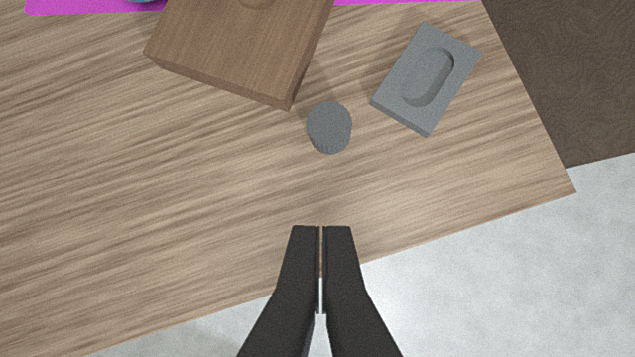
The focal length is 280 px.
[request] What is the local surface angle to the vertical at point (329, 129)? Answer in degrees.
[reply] about 90 deg
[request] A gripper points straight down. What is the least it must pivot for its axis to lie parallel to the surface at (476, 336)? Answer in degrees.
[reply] about 90 deg
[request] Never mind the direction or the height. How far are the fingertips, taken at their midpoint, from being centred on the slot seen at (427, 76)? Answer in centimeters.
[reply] about 14.6 centimetres
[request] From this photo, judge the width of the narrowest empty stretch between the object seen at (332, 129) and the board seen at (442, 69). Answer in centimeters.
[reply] about 2.5 centimetres
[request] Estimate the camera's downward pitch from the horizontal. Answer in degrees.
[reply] about 80 deg
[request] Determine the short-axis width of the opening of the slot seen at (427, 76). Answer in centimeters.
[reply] about 2.7 centimetres
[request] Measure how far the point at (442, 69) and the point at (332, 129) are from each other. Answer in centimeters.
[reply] about 10.7 centimetres
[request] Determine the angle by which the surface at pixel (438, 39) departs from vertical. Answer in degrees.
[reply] about 90 deg
